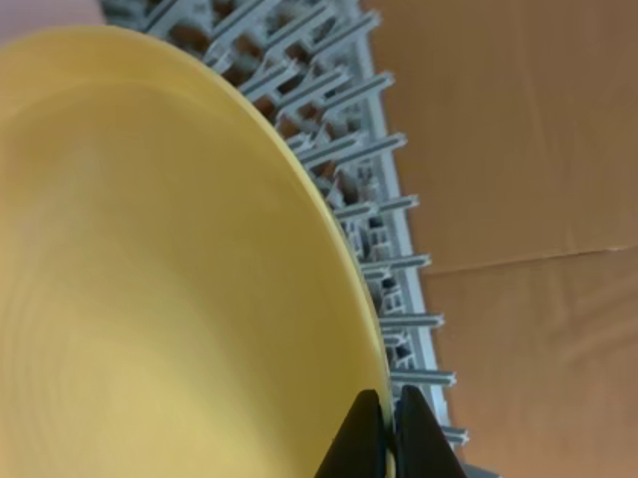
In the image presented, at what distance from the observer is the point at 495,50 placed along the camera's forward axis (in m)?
0.441

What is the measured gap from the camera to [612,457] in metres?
0.417

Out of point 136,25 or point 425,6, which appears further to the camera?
point 425,6

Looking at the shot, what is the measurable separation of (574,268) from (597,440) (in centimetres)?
16.4

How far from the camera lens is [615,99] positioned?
0.374 meters

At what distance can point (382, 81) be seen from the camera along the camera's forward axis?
40.8 cm

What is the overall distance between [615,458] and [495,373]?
0.431 ft

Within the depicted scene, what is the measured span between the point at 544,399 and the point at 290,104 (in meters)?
0.367

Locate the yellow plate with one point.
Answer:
(110,282)

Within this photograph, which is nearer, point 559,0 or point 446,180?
point 559,0

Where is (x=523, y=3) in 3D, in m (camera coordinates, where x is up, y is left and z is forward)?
(0.207, -0.180, 0.418)

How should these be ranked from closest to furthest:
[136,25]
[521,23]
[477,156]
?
1. [136,25]
2. [521,23]
3. [477,156]

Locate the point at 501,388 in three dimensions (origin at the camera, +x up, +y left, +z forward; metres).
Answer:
(-0.155, -0.189, 0.489)

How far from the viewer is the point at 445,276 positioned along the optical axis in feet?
1.693

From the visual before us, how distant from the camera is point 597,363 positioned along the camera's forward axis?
0.415 metres

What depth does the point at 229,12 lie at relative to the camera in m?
0.413

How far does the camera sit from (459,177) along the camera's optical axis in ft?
1.597

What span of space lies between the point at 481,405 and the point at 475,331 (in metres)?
0.083
